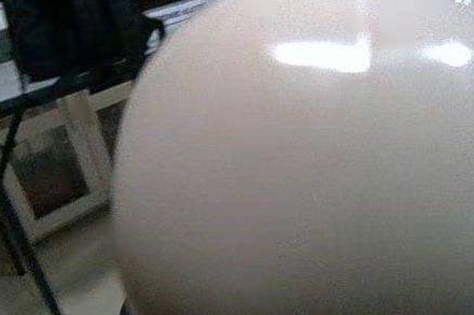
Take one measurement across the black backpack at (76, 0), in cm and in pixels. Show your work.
Actual span ≈ 24.6 cm
Edge pixels: (1, 0), (135, 0)
Apparent span = 135 - 1 = 134 px
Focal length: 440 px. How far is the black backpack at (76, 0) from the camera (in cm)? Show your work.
Depth = focal length · actual span / apparent span = 440 · 24.6 / 134 = 80.8 cm
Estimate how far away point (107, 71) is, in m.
0.826
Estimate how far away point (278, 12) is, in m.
0.070
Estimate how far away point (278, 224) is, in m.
0.060
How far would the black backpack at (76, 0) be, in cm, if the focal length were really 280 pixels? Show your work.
Depth = focal length · actual span / apparent span = 280 · 24.6 / 134 = 51.4 cm
